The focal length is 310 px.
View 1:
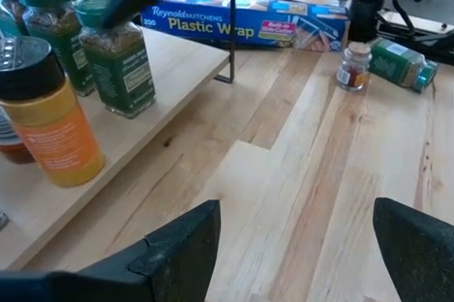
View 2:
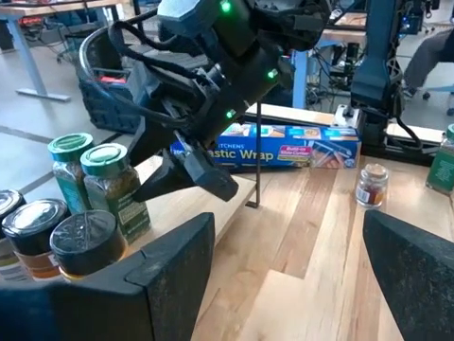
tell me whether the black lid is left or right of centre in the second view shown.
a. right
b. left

b. left

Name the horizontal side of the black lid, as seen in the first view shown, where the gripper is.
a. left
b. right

b. right

